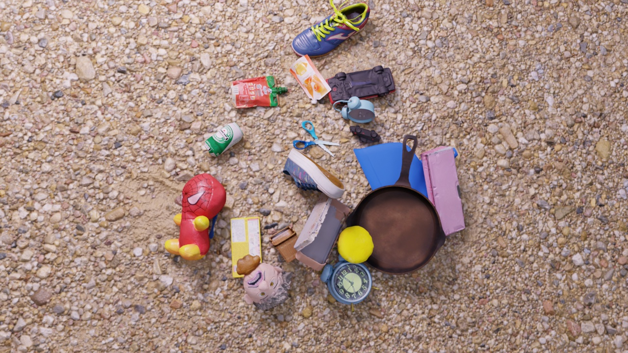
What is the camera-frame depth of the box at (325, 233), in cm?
111.4
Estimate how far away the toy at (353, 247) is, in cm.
112.9
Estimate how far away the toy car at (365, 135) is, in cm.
123.5
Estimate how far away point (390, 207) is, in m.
1.13
